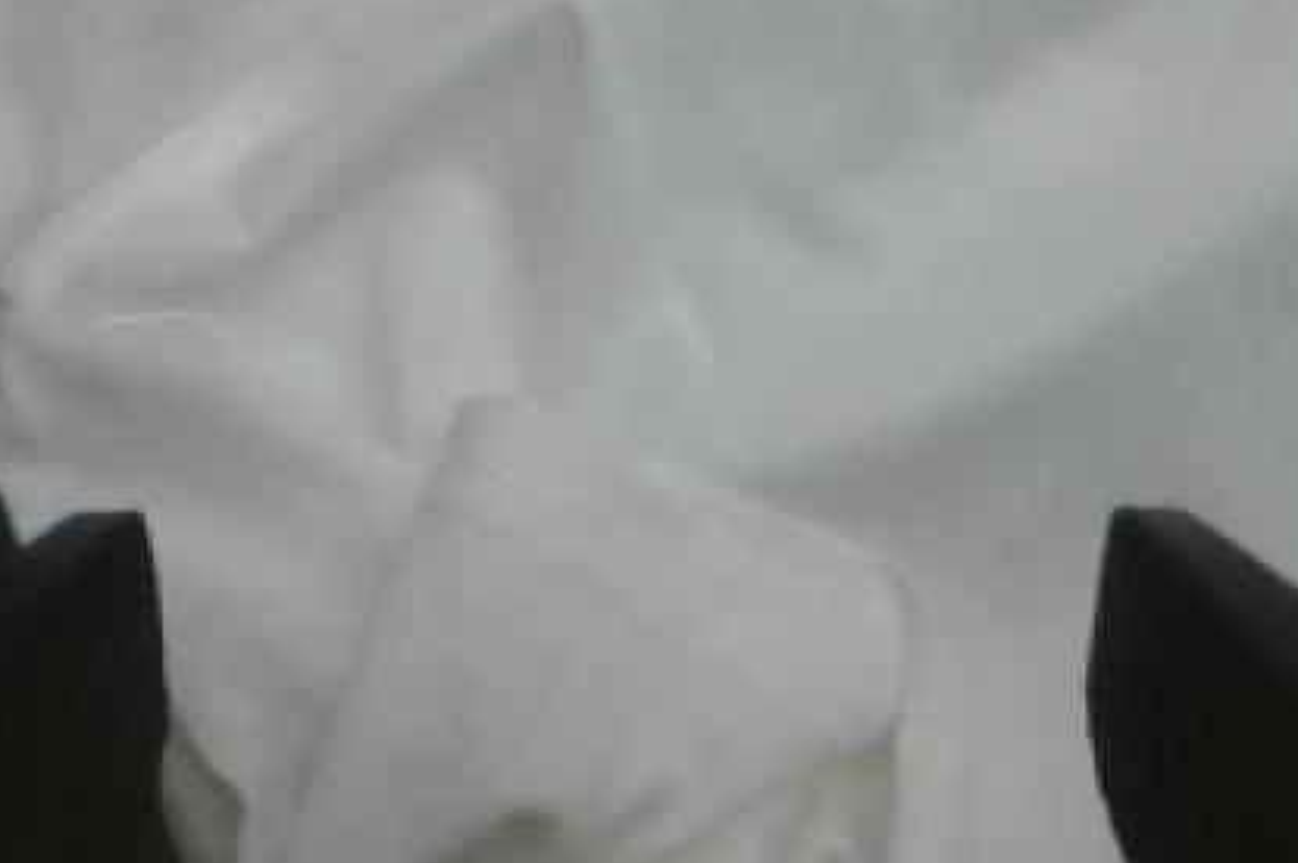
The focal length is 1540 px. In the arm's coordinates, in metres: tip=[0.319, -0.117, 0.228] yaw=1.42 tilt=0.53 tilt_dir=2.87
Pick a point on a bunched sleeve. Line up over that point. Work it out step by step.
Bunched sleeve: at (580, 692)
Where the gripper would land: (589, 542)
Offset right in the image ≈ -0.003 m
Offset up in the image ≈ -0.021 m
Image right, in the arm's axes = (cos(yaw), sin(yaw)) = (cos(1.42), sin(1.42)) = (0.150, 0.989)
Image up, in the arm's axes = (-sin(yaw), cos(yaw)) = (-0.989, 0.150)
Move = offset right * image right + offset up * image up = -0.003 * (0.150, 0.989) + (-0.021) * (-0.989, 0.150) = (0.020, -0.006) m
New position = tip + move = (0.319, -0.117) + (0.020, -0.006) = (0.339, -0.123) m
Distance to move = sqrt(0.020^2 + (-0.006)^2) = 0.021 m
Lined up before the move (within 0.02 m)? 0.021 >= 0.02, so no
